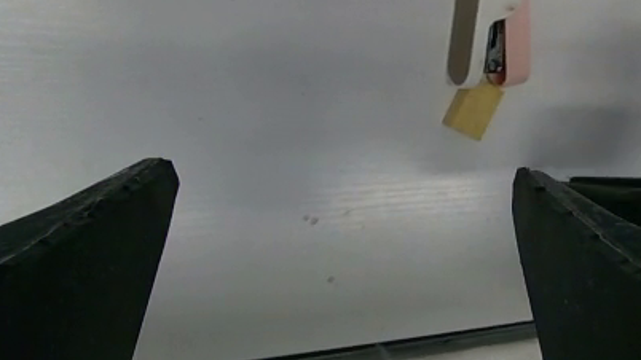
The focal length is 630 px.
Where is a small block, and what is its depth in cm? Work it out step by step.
Position in the image: (472, 109)
Endpoints: (461, 131), (486, 81)
Span in pixels = √((486 − 461)² + (131 − 81)²) = 56 px
Physical span ≈ 3.2 cm
Distance from the camera = focal length × physical span / span in pixels = 630 × 3.2 / 56 = 36.0 cm
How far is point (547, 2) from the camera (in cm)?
36.8
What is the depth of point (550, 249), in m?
0.119
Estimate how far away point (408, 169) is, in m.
0.361
